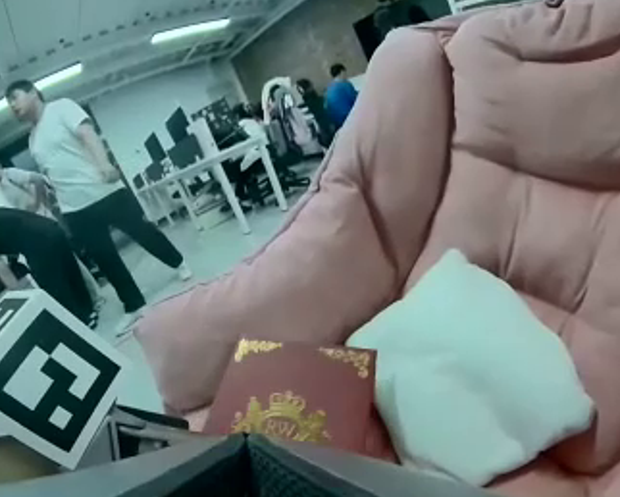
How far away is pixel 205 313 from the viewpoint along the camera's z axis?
14.10 inches

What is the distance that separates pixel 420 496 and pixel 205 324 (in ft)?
1.111

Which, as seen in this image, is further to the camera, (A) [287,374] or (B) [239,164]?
(B) [239,164]

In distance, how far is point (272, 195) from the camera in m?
3.255

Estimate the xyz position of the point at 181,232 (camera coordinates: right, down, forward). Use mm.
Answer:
(-1577, -240, 3409)

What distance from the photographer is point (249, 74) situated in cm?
488.7

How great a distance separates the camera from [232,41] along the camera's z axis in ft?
15.046

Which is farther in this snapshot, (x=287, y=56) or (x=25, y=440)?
(x=287, y=56)

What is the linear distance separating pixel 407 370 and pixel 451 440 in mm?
82

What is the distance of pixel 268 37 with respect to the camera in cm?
433.0

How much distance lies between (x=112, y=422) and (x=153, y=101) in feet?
17.119

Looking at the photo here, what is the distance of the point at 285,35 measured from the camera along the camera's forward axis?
4139 millimetres

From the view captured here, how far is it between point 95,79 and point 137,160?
1.379 m

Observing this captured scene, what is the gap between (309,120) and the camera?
3.169m

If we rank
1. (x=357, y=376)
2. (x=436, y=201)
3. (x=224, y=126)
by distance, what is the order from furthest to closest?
(x=224, y=126), (x=436, y=201), (x=357, y=376)

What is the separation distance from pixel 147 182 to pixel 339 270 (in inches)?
159.22

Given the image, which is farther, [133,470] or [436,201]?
[436,201]

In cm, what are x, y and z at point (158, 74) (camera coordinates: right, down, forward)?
(-227.7, -292.1, 405.4)

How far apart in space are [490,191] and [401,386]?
27.1 cm

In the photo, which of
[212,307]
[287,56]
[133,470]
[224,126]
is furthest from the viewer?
[287,56]

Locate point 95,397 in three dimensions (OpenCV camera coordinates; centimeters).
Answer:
(-10.1, 6.9, 10.2)

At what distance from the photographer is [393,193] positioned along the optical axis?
1.424ft

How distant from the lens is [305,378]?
28.4 cm
